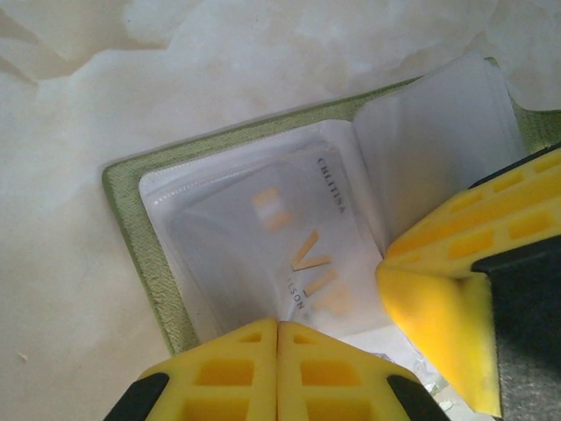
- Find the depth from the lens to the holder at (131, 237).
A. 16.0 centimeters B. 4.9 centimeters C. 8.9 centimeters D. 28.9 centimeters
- C
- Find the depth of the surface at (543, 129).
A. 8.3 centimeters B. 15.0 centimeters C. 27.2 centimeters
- B
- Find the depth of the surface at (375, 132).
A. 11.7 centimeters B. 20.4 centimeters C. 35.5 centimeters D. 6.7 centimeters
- A
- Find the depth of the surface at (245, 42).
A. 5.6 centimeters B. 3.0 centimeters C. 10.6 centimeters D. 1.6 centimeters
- C
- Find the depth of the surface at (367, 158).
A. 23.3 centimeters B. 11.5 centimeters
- B
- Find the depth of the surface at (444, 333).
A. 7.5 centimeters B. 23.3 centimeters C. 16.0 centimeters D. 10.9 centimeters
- A
